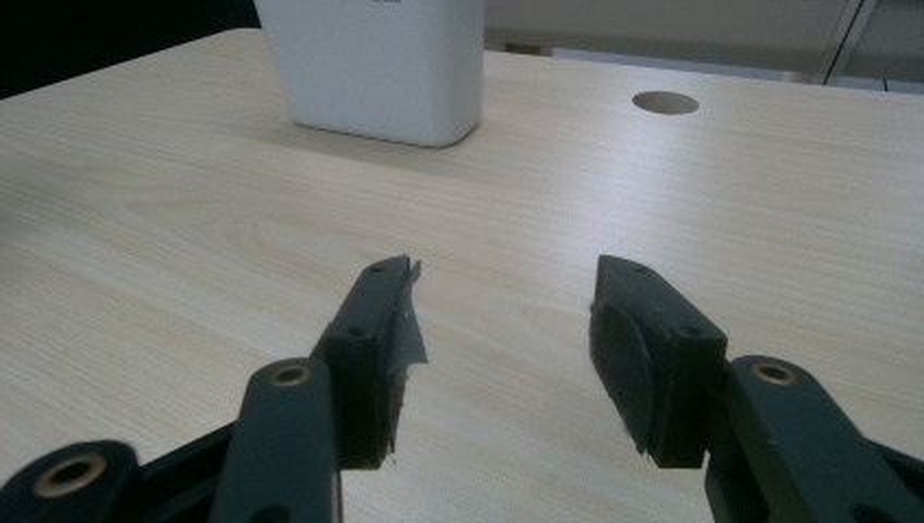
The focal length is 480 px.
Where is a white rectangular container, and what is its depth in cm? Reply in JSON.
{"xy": [380, 59], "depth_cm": 28.8}
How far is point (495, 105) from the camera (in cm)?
37.2
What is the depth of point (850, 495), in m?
0.05
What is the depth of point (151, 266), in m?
0.23
